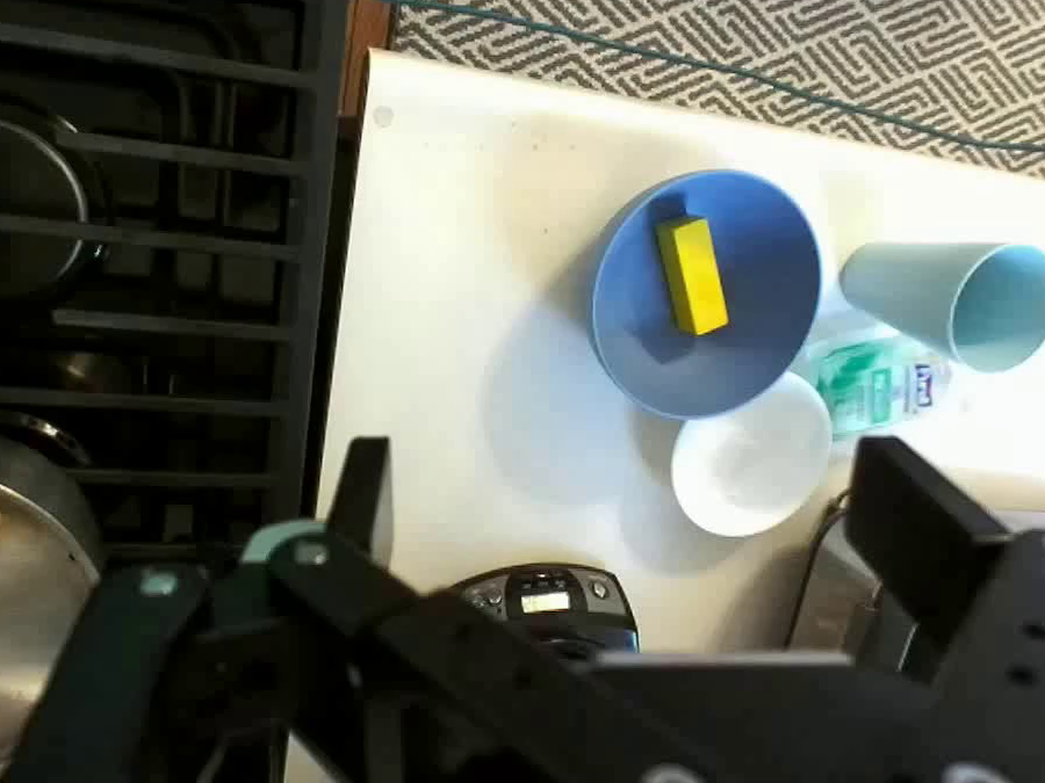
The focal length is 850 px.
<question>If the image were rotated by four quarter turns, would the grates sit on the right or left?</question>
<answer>left</answer>
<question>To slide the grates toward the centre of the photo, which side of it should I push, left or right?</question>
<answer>left</answer>
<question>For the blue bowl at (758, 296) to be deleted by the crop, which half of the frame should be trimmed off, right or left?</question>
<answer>right</answer>
